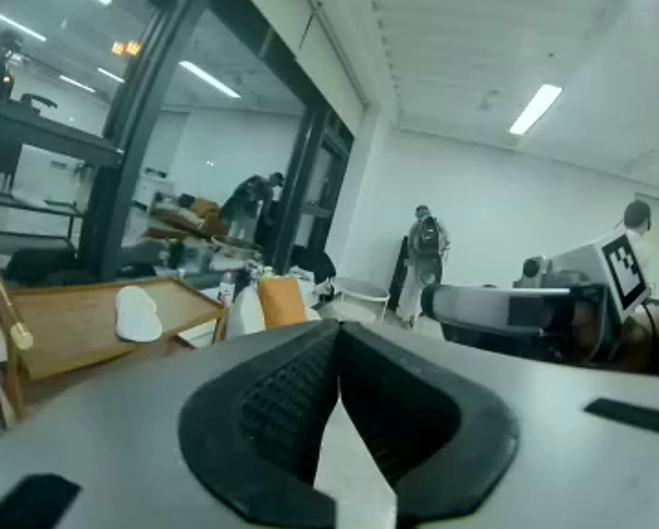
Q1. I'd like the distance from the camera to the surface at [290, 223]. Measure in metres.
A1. Close to 2.608m.

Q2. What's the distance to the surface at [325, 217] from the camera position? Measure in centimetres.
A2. 335.9cm from the camera.

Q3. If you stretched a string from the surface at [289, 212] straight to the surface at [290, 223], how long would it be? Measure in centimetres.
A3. They're about 10.7cm apart.

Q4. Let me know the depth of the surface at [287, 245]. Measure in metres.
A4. Close to 2.648m.

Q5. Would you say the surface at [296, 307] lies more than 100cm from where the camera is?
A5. Yes.

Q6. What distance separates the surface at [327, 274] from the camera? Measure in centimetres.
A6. The depth is 293.4cm.

